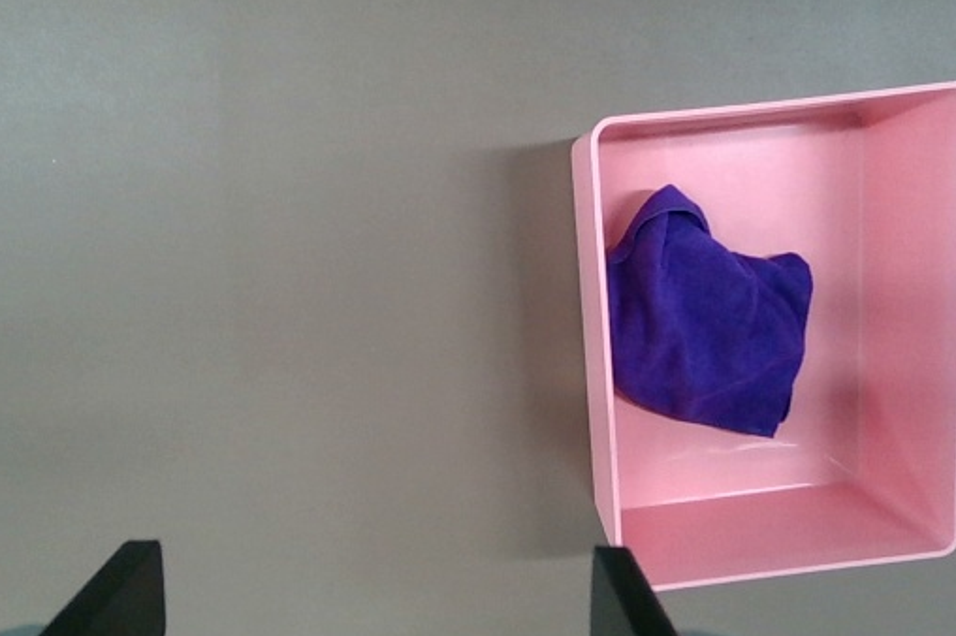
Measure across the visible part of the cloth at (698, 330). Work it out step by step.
Actual size ≈ 13.7 cm
Endpoints: (676, 418), (720, 245)
Apparent size = √((720 − 676)² + (418 − 245)²) = 179 px
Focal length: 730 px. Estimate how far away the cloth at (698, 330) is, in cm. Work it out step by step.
Distance = focal length × actual size / apparent size = 730 × 13.7 / 179 = 55.9 cm
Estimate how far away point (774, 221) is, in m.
0.56
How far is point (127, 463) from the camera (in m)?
0.58
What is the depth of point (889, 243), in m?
0.54
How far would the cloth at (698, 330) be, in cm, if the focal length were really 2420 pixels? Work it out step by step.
Distance = focal length × actual size / apparent size = 2420 × 13.7 / 179 = 185.2 cm
